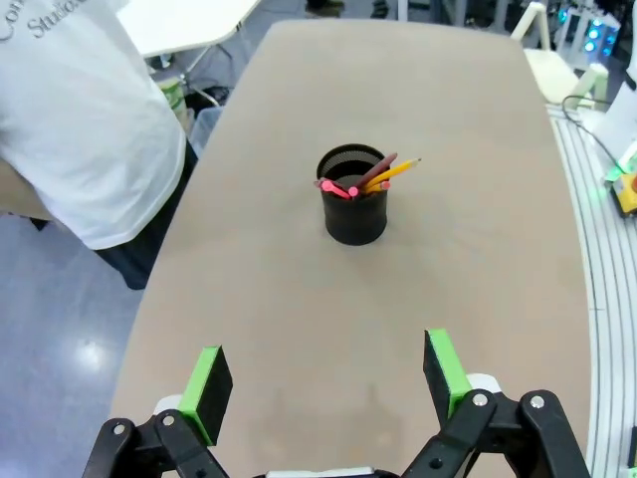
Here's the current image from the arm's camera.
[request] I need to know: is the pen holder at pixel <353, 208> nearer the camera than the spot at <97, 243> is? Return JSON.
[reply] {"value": true}
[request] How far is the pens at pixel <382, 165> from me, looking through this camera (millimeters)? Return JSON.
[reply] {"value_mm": 376}
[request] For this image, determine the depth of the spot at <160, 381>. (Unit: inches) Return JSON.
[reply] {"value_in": 16.0}
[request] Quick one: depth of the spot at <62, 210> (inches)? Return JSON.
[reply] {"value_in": 20.9}
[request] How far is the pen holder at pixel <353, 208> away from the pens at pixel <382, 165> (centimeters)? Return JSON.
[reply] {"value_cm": 5.6}
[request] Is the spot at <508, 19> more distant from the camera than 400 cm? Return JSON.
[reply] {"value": false}
